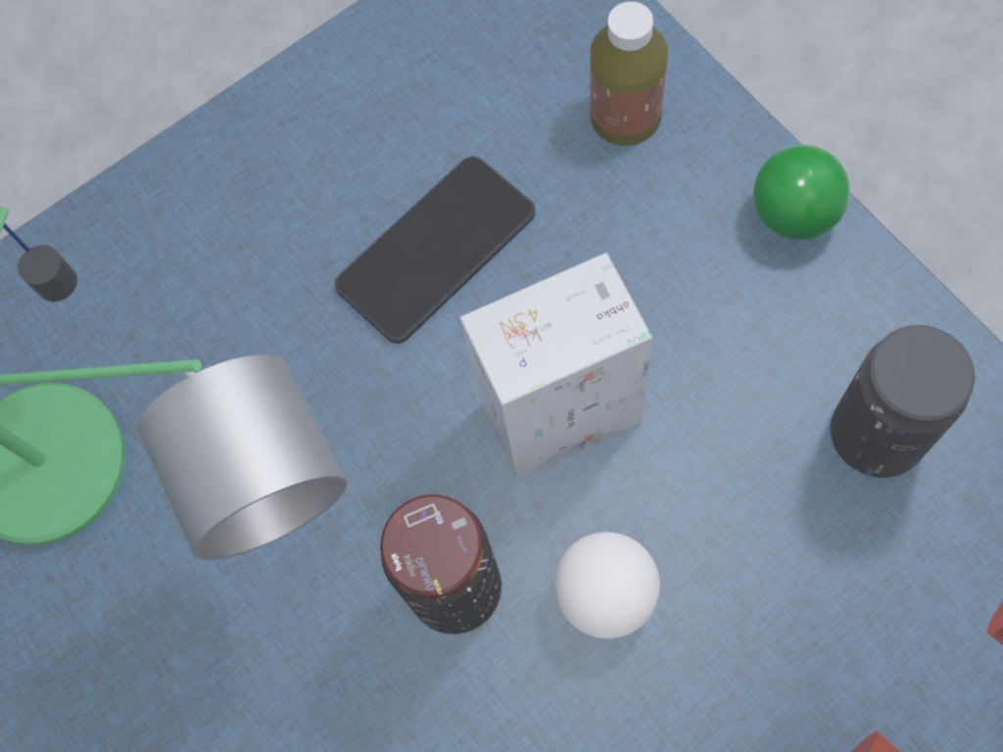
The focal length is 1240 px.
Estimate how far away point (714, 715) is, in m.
0.791
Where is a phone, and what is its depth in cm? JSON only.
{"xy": [434, 249], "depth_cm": 90.8}
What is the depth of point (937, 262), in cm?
167.8
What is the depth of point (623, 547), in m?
0.772
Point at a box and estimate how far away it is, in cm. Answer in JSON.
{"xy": [560, 364], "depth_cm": 70.7}
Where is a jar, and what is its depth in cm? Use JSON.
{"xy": [902, 400], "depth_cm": 72.4}
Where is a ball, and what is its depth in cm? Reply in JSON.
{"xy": [801, 192], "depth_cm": 84.3}
